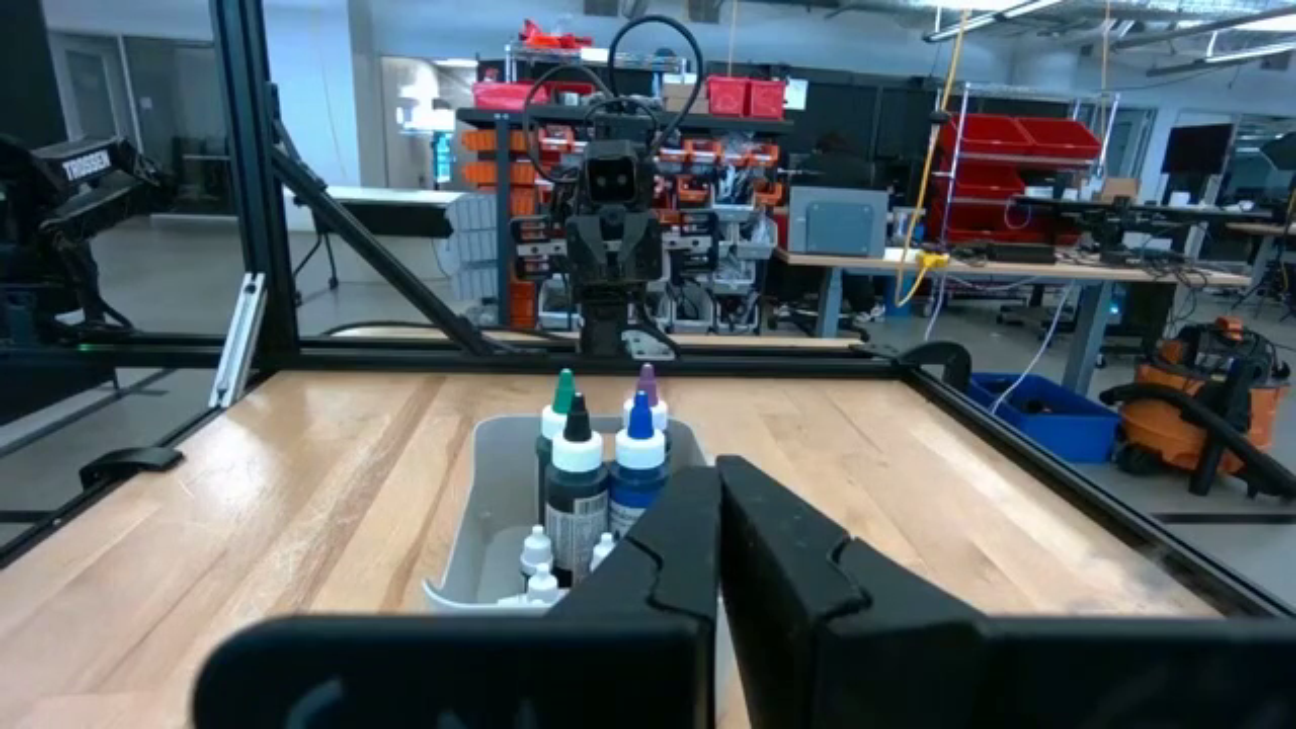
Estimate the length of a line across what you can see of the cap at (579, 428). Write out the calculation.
Real size: about 3.9 cm
Opposite edges: (575, 470), (583, 397)
Apparent size = sqrt((583 - 575)^2 + (470 - 397)^2) = 73 px
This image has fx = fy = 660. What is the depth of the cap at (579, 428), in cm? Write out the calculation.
Distance from the camera = focal length * real size / apparent size = 660 * 3.9 / 73 = 35.3 cm
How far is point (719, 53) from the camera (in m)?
4.425
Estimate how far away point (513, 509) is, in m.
0.420
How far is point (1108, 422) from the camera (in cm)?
238.4
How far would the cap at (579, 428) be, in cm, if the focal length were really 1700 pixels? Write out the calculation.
Distance from the camera = focal length * real size / apparent size = 1700 * 3.9 / 73 = 90.8 cm
